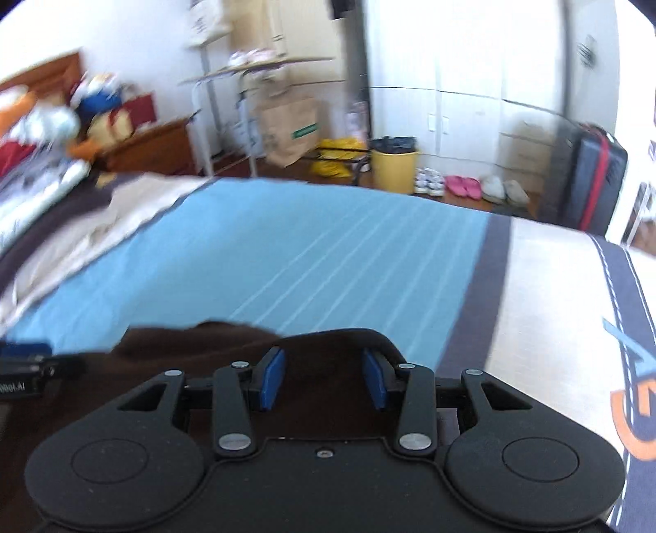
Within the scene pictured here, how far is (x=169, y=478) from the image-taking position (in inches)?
1.71

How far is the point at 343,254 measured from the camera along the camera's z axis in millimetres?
317

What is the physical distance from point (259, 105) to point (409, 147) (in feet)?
2.658

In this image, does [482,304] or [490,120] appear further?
[490,120]

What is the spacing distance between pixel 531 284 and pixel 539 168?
1.546 metres

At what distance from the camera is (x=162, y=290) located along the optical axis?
306 mm

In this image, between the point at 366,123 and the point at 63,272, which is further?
the point at 366,123

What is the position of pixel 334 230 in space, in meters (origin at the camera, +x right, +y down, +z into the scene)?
(0.013, -0.066, 0.359)

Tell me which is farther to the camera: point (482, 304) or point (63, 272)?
point (63, 272)

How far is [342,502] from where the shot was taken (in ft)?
0.141

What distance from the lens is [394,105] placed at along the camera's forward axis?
1384 mm

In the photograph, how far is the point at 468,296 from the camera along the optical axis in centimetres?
24.4

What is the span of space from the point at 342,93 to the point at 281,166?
59.5 cm

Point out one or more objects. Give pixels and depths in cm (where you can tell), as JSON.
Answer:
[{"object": "printed sheet", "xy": [573, 328], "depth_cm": 19.3}, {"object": "paper bag", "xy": [290, 127], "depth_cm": 134.6}, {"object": "dark suitcase", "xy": [594, 181]}, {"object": "yellow bin", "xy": [395, 168], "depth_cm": 126.6}]

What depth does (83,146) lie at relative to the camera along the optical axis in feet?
2.693

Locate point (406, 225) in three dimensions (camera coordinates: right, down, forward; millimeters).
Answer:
(99, -72, 349)

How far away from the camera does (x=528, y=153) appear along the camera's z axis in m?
1.246

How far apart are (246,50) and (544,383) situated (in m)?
2.212
